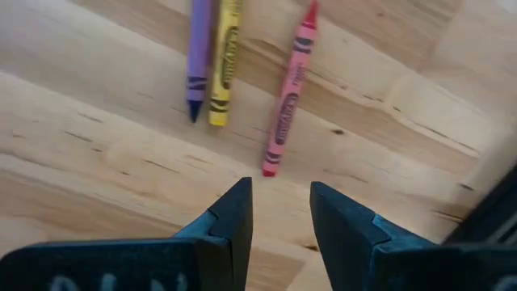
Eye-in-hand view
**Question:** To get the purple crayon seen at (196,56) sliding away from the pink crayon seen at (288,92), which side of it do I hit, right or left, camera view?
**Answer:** right

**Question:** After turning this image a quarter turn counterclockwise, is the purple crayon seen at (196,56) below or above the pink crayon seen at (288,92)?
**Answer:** below

